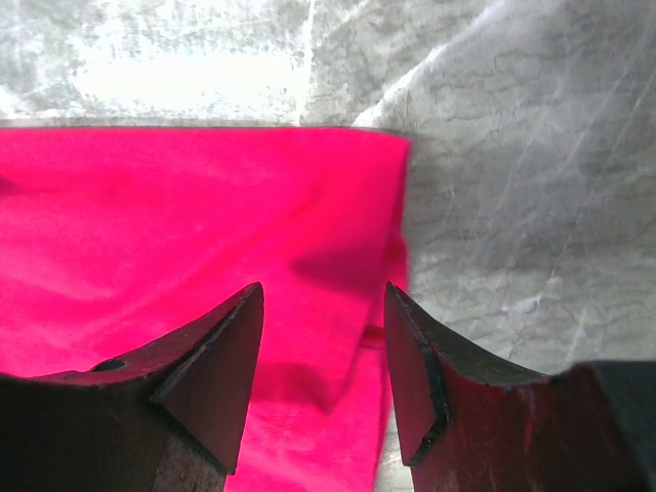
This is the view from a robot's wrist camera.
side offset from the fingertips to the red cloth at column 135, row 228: 8 centimeters to the left
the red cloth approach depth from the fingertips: 4 centimeters
